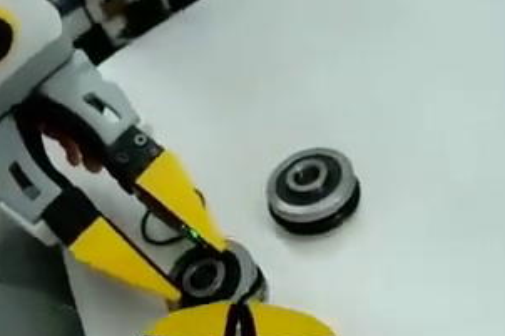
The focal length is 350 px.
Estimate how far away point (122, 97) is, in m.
0.167
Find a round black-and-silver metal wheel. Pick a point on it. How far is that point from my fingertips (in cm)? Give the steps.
Where the fingertips would meet: at (251, 286), depth ≈ 12.5 cm
Round black-and-silver metal wheel: at (311, 191), depth ≈ 15.0 cm
Ahead = object depth - fingertip depth = 15.0 - 12.5 = 2.5 cm
Right of the fingertips ≈ 2.7 cm
Down from the fingertips ≈ -3.3 cm
Straight-line distance = √(ahead² + right² + down²) = √(2.5² + 2.7² + (-3.3)²) = 4.9 cm
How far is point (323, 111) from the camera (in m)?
0.228
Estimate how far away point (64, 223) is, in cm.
13.3
